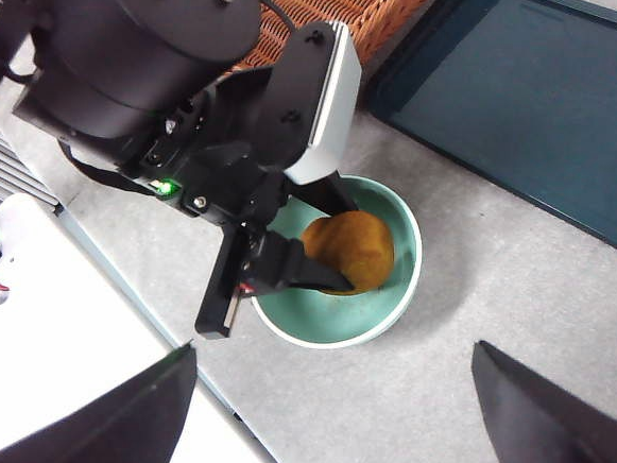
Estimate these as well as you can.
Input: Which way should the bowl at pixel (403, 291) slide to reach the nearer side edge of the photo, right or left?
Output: Right
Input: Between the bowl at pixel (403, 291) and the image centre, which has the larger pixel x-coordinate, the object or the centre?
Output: The object
